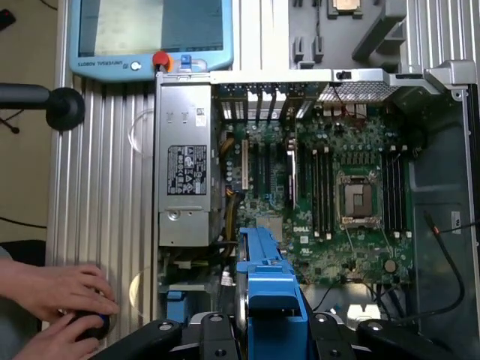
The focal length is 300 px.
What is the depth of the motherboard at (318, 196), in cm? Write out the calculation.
True span ≈ 30.0 cm
Edge pixels: (316, 112), (321, 283)
Apparent span = √((321 − 316)² + (283 − 112)²) = 171 px
Distance from the camera = focal length × true span ÷ apparent span = 300 × 30.0 ÷ 171 = 52.6 cm
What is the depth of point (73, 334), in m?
0.46
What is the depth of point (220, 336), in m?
0.09
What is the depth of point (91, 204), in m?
0.56
